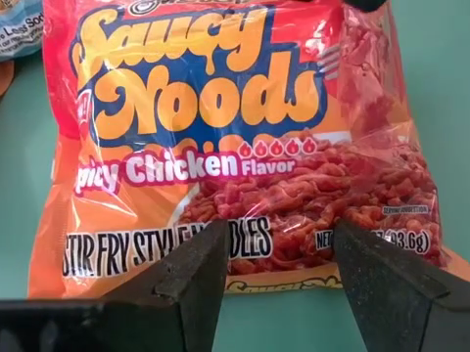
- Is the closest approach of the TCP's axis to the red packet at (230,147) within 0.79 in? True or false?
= false
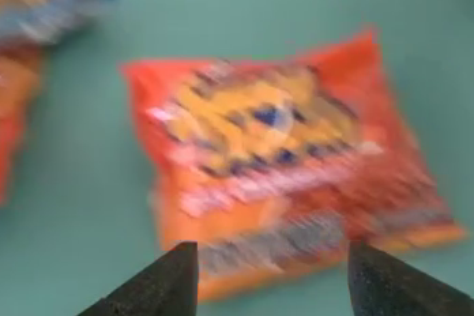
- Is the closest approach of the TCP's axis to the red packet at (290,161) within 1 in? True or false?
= true
